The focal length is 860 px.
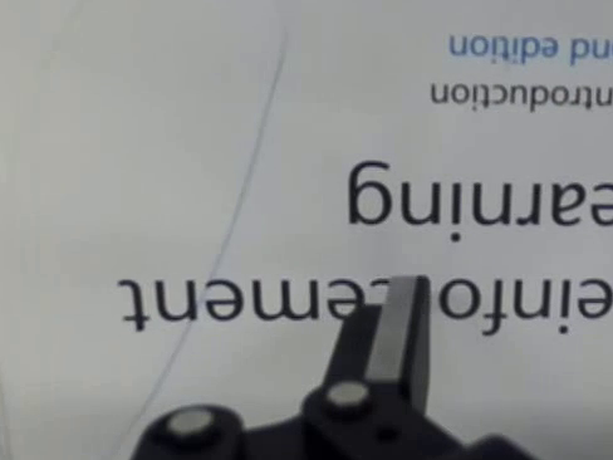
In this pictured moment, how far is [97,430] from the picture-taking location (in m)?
0.179

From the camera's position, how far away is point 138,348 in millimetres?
173

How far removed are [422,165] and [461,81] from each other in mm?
17

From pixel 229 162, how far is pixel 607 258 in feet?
0.236

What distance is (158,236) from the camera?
0.165m

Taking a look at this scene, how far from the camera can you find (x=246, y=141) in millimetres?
157

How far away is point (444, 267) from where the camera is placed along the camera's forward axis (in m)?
0.161

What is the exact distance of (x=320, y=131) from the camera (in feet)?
0.508

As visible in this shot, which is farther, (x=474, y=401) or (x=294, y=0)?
(x=474, y=401)

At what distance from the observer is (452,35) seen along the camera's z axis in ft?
0.480

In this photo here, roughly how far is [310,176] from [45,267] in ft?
0.167

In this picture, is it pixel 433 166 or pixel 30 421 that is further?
pixel 30 421

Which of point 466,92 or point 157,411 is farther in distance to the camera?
point 157,411

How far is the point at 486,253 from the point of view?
159 mm

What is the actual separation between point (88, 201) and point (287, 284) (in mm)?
38

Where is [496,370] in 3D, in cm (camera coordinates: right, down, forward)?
(3.7, 2.8, 16.6)

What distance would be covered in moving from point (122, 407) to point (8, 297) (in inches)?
1.15

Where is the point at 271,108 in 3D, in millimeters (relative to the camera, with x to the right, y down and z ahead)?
(-5, -21, 155)

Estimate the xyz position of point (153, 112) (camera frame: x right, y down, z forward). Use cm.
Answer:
(-2.5, -2.1, 15.8)

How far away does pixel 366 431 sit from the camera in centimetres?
10.9

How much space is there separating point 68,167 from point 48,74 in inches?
0.64
